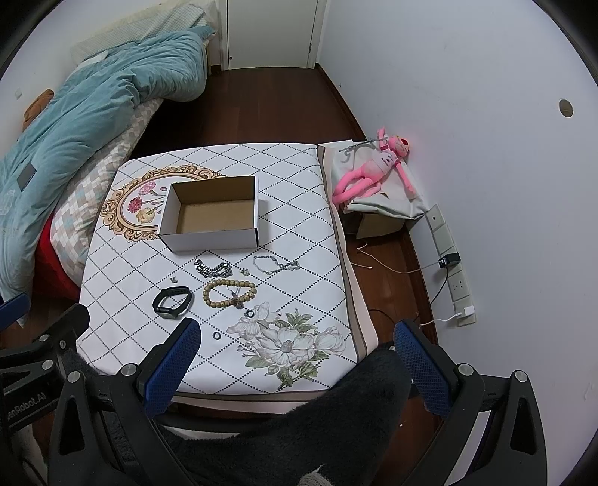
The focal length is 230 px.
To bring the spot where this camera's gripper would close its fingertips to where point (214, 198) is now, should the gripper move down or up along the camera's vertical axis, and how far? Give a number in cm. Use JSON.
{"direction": "up", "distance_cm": 15.2}

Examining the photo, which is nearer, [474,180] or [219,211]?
[219,211]

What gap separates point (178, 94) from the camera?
2.644 feet

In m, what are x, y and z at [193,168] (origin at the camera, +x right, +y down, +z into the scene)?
(-0.255, -0.212, 0.496)

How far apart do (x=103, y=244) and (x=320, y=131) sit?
4.257 feet

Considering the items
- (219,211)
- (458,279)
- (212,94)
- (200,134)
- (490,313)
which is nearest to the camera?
(219,211)

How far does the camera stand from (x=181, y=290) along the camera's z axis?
1.195 feet

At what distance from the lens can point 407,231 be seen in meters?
0.916

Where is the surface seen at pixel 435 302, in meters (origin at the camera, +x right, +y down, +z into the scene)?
(0.530, 0.185, 0.756)

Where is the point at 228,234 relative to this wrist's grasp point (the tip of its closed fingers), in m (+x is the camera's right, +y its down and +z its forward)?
(-0.115, -0.069, 0.241)

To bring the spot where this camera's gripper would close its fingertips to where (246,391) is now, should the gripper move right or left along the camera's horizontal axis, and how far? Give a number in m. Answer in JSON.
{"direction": "left", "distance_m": 0.083}

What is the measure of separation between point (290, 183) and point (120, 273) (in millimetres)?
421

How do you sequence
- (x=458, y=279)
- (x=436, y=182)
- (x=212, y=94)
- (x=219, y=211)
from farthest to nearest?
(x=212, y=94) → (x=436, y=182) → (x=458, y=279) → (x=219, y=211)

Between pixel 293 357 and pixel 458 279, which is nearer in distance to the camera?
pixel 293 357

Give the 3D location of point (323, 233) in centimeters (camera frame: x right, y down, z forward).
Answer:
(5.1, -4.0, 45.1)

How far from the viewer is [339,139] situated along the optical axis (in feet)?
4.153

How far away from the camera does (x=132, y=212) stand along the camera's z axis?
0.430 meters

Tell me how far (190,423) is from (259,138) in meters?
1.324

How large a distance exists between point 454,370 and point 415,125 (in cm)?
95.6

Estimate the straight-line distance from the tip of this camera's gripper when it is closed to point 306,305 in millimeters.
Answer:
266

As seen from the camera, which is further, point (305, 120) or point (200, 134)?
point (305, 120)

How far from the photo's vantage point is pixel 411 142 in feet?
2.553

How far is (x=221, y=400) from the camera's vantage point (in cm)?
32.0

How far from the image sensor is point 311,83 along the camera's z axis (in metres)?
1.601

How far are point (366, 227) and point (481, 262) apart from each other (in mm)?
445

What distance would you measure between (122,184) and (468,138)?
0.995m

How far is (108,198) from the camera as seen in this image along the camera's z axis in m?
0.437
